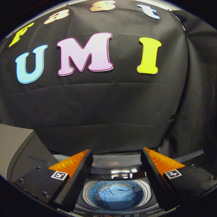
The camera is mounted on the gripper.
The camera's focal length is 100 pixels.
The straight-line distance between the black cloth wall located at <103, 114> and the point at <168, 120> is 56.8 centimetres.
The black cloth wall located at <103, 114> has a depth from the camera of 69.4 centimetres.
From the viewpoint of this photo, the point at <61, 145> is 83.0 centimetres away.
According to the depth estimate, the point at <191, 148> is 52.2 centimetres from the camera.
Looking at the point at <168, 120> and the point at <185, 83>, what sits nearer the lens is the point at <185, 83>.
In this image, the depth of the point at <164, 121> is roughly 74.6 centimetres.
